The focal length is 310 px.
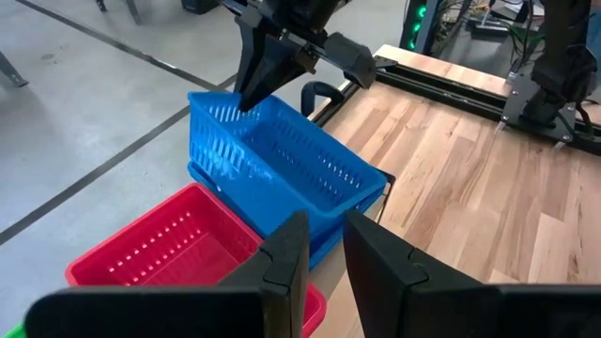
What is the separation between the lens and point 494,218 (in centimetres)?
48.9

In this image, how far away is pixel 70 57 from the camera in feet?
8.07

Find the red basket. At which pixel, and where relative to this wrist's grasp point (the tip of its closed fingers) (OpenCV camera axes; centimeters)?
[178, 249], offset (-12.5, 5.3, 17.1)

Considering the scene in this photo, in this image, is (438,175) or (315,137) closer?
(315,137)

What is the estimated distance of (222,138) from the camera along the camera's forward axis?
24.9 cm

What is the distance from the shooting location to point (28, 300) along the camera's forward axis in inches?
48.03

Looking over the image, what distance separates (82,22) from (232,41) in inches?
61.52

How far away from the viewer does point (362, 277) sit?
0.273 feet

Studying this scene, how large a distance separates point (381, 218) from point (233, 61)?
2.25 m

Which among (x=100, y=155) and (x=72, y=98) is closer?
(x=100, y=155)

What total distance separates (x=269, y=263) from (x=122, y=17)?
3.72 metres

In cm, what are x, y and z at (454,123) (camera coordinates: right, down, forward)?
(32.3, -10.3, 64.5)

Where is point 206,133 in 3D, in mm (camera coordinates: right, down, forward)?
(-82, -32, 258)

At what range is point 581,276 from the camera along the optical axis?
42.5 cm

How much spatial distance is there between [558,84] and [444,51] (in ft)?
6.45

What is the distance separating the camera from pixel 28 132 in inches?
73.64

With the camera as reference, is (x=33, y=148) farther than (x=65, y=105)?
No

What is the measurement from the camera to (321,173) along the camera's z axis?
34.2cm
